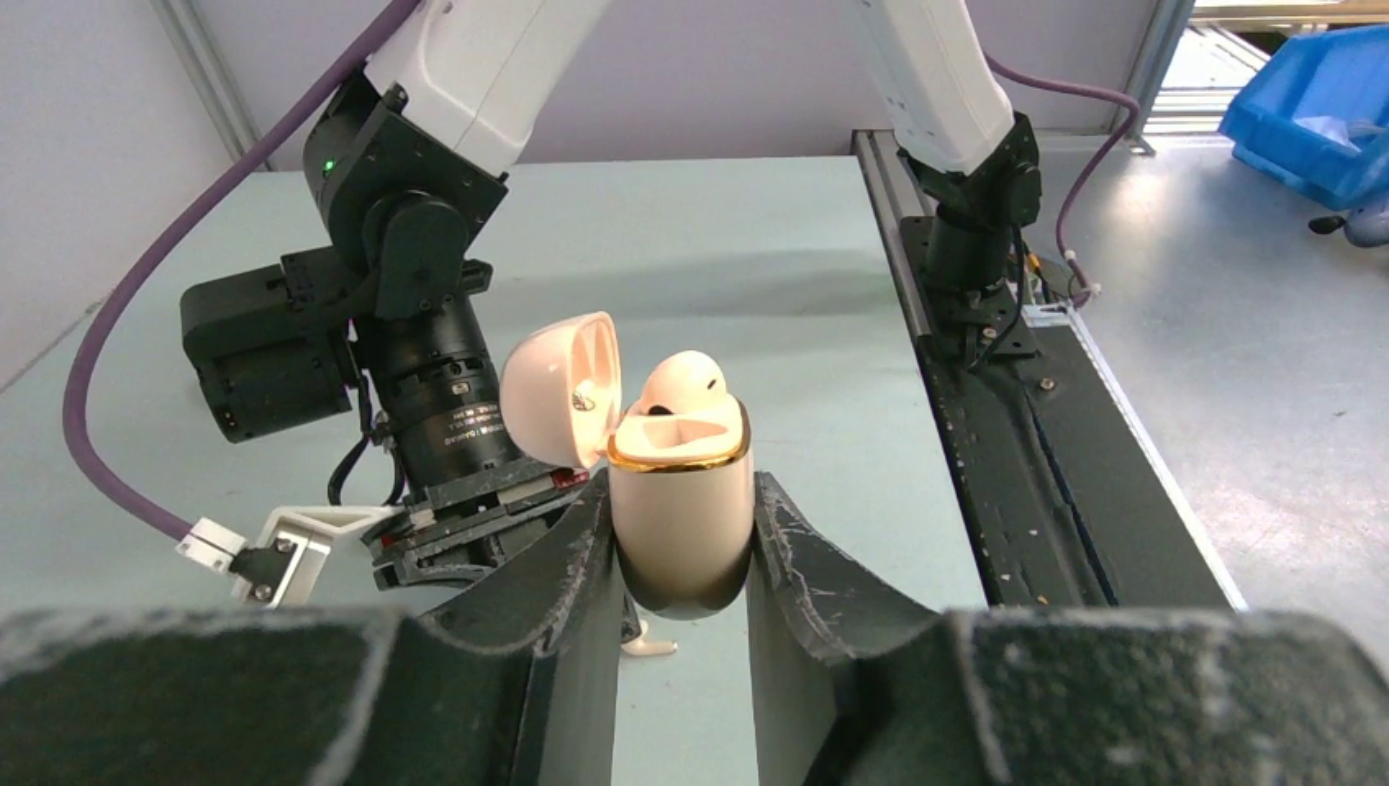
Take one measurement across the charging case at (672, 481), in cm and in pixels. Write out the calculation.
True size ≈ 5.0 cm
Opposite edges: (553, 324), (744, 575)
Size in pixels = √((744 - 553)² + (575 - 324)²) = 315 px
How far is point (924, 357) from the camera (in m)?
0.53
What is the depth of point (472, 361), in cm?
33.7
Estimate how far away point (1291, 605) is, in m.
0.37
